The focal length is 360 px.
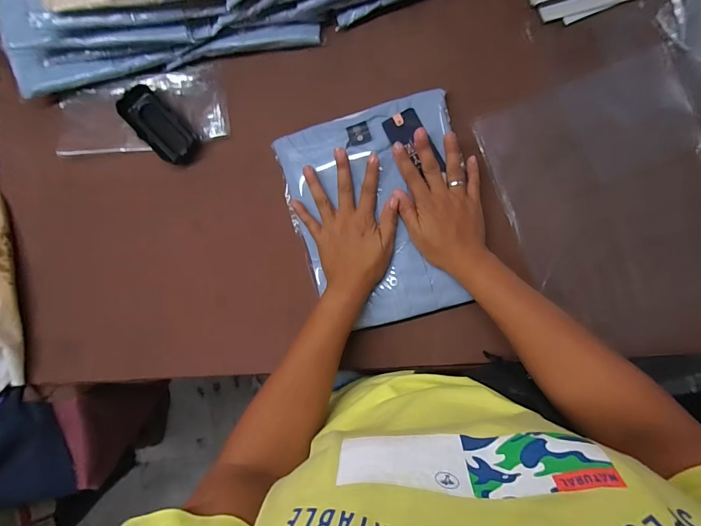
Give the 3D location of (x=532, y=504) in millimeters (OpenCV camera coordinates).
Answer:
(95, 126, 190)

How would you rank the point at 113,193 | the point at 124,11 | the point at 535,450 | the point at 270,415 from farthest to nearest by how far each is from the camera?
the point at 113,193
the point at 124,11
the point at 270,415
the point at 535,450

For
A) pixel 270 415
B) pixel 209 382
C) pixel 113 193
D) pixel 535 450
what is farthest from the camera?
pixel 209 382

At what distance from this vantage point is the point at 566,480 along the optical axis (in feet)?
0.650

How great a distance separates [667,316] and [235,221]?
54.5cm

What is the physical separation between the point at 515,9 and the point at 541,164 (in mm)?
192

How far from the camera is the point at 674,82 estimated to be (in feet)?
1.425

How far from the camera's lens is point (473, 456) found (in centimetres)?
22.0

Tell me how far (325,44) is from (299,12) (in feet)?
0.159

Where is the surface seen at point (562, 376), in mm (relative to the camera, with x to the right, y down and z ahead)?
(190, 102, 329)

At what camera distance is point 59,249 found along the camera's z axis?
1.665 feet

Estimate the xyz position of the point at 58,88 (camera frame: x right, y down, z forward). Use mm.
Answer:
(-399, -238, 492)

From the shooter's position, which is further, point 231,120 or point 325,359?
point 231,120

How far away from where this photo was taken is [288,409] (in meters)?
0.335

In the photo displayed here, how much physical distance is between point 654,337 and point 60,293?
0.756 meters

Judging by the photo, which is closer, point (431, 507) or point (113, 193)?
point (431, 507)

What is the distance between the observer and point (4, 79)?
0.528 m

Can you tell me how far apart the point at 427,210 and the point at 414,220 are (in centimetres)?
1.8

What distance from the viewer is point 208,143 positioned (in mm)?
489

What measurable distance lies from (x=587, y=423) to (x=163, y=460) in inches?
69.61

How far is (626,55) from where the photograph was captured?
43.9cm

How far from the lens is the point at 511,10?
0.451 metres

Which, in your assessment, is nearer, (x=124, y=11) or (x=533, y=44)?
(x=124, y=11)
